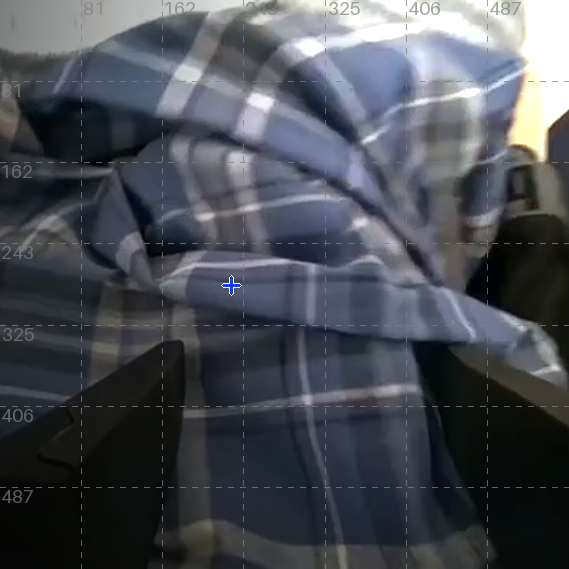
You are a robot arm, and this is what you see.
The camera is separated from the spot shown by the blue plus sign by eleven centimetres.
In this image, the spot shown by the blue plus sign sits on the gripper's left.
